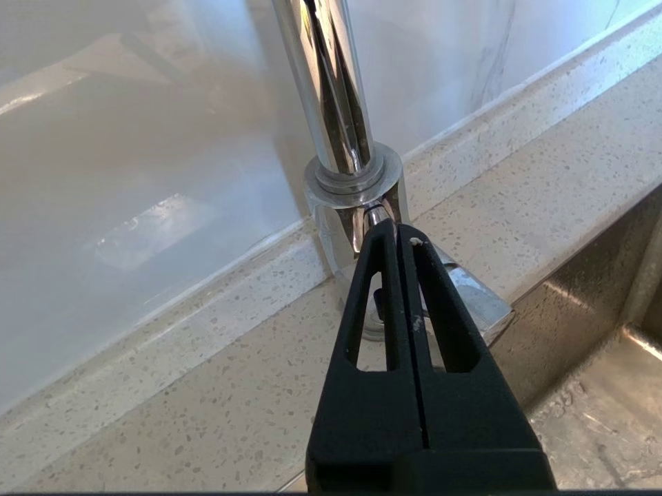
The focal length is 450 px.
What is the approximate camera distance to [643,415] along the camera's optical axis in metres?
0.384

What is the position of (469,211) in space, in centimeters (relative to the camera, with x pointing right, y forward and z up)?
(9.5, 30.3, 2.5)

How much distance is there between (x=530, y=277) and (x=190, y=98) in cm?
21.0

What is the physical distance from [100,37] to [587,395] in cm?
45.7

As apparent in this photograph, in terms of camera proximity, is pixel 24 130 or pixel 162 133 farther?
pixel 162 133

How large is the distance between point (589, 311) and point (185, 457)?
1.039ft

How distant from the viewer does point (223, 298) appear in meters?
0.261

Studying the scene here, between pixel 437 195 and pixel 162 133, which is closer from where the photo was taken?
pixel 162 133

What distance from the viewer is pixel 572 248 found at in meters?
0.273

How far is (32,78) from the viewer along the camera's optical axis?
0.527 feet

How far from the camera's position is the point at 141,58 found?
0.573 feet

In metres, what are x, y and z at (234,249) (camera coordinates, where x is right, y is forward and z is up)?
(-0.053, 0.254, -0.001)

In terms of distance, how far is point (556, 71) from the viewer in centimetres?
31.1

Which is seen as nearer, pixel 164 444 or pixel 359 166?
pixel 359 166

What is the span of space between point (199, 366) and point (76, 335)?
0.071m

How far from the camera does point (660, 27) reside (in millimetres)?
346

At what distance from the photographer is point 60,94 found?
16.8cm

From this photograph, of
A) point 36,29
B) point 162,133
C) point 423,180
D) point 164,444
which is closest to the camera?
point 36,29

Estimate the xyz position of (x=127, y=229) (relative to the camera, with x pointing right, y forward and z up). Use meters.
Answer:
(-0.093, 0.212, 0.009)

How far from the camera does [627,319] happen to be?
415 millimetres

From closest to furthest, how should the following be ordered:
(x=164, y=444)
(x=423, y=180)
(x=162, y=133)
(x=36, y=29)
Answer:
(x=36, y=29)
(x=162, y=133)
(x=164, y=444)
(x=423, y=180)

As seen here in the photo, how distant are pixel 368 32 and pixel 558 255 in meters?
0.173

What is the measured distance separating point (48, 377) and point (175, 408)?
0.066 metres
